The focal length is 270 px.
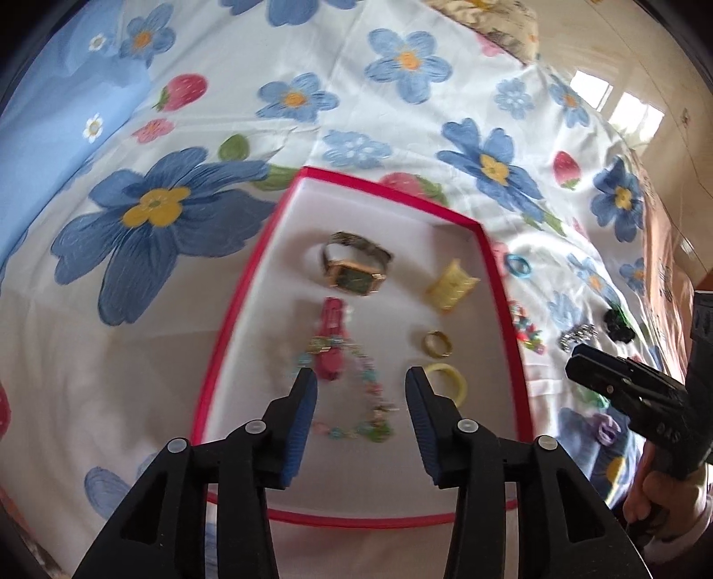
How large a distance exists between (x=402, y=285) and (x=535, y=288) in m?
0.214

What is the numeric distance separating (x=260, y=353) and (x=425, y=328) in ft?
0.419

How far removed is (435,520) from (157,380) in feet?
0.636

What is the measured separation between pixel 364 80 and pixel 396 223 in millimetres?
351

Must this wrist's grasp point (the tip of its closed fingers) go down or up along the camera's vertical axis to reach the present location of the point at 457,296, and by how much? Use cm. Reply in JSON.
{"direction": "up", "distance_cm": 4.2}

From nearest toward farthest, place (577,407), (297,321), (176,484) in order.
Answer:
(176,484), (297,321), (577,407)

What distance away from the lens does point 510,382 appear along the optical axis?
0.638 ft

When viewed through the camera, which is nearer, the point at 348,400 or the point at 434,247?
the point at 348,400

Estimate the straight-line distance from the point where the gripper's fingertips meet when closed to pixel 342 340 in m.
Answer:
0.050

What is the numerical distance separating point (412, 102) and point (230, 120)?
1.124 feet

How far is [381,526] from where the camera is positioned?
0.348 feet

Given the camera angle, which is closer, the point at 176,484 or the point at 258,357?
the point at 176,484

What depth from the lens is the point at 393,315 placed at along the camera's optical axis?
0.215 metres

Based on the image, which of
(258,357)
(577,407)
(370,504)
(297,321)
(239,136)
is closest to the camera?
(370,504)

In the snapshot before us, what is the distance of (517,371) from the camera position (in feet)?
0.629

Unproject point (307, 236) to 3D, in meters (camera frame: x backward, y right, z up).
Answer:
(-0.234, -0.047, 0.060)

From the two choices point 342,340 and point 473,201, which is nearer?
point 342,340

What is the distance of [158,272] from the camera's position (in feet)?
0.631

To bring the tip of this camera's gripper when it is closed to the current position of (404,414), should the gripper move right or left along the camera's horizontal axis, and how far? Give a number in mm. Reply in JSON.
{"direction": "right", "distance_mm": 29}

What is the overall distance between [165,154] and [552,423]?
582 mm

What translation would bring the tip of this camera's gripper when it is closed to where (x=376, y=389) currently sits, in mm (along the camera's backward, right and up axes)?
(-44, 10, -20)

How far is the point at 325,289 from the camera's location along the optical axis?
0.209 meters

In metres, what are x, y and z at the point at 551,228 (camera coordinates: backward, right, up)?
(-0.461, 0.400, 0.161)

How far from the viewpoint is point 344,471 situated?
0.139m

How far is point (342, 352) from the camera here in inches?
6.73

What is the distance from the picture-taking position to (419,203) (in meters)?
0.283

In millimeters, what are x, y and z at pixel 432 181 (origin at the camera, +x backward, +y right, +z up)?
(-392, 112, 194)
